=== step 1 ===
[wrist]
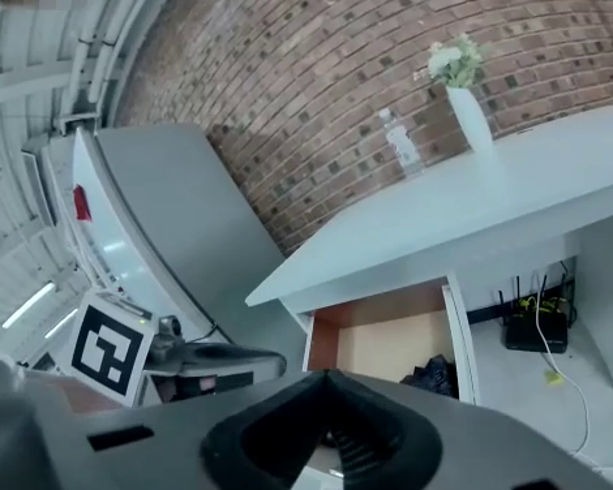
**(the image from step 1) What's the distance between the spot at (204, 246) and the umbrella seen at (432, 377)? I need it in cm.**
The direct distance between the spot at (204, 246) and the umbrella seen at (432, 377) works out to 72.9 centimeters.

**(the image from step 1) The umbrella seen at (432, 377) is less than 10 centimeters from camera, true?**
nope

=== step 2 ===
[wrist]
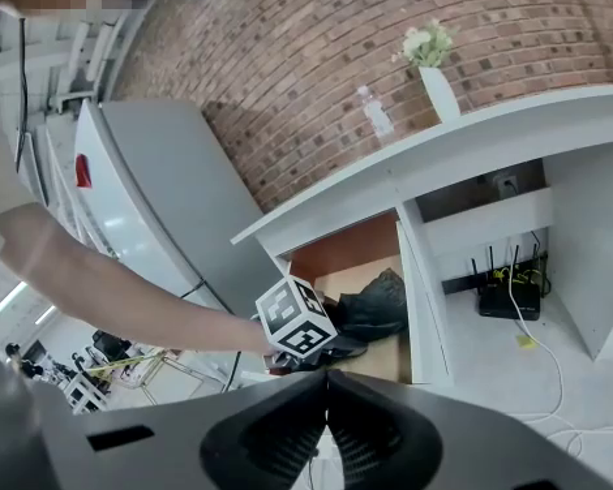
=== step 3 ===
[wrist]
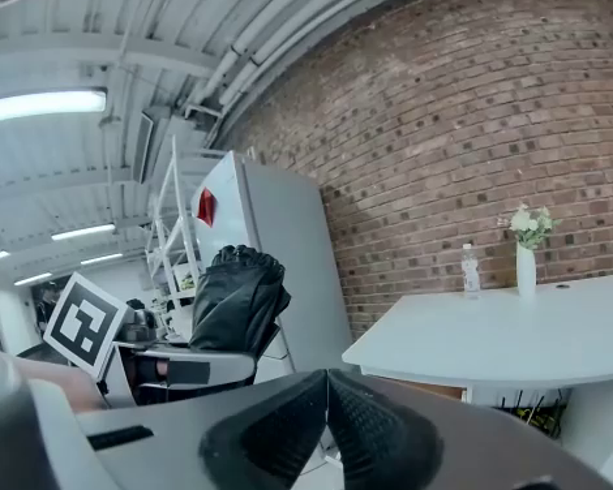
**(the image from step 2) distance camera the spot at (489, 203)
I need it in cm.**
The camera's distance to the spot at (489, 203) comes out to 52.4 centimeters.

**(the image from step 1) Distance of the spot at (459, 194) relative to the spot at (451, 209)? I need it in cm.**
Measured point to point, the spot at (451, 209) and the spot at (459, 194) are 5.2 centimeters apart.

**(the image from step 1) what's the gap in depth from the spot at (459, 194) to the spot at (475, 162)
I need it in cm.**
How much farther the spot at (475, 162) is than the spot at (459, 194) from the camera: 11.0 centimeters.

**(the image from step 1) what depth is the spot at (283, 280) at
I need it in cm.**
From the look of it, the spot at (283, 280) is 34.7 centimeters from the camera.

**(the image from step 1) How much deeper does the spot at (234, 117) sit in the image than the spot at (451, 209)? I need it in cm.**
The depth gap between the spot at (451, 209) and the farther spot at (234, 117) is 63.8 centimeters.

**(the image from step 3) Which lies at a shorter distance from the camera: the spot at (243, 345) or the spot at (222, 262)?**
Depth-wise, of the spot at (243, 345) and the spot at (222, 262), the nearer is the spot at (243, 345).

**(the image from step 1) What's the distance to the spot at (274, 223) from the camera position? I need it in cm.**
The distance from the camera to the spot at (274, 223) is 99.5 centimeters.

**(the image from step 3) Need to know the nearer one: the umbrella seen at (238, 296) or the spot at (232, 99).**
Looking at the umbrella seen at (238, 296) and the spot at (232, 99), the camera sits closer to the umbrella seen at (238, 296).

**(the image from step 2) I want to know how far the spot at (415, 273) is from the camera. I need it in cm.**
Seen from the camera, the spot at (415, 273) lies at a depth of 29.5 centimeters.

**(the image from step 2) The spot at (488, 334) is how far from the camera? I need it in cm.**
The spot at (488, 334) appears at a camera distance of 51.9 centimeters.

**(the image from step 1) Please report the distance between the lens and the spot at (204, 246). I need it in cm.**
The image puts the spot at (204, 246) at a depth of 66.5 centimeters.

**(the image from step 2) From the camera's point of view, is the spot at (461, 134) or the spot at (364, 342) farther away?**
Of the spot at (364, 342) and the spot at (461, 134), the one with the larger depth is the spot at (364, 342).

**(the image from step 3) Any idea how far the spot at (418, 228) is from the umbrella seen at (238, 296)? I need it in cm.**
The actual distance between the spot at (418, 228) and the umbrella seen at (238, 296) is close to 90.3 centimeters.

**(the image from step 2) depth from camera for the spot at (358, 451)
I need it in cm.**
The image puts the spot at (358, 451) at a depth of 6.2 centimeters.

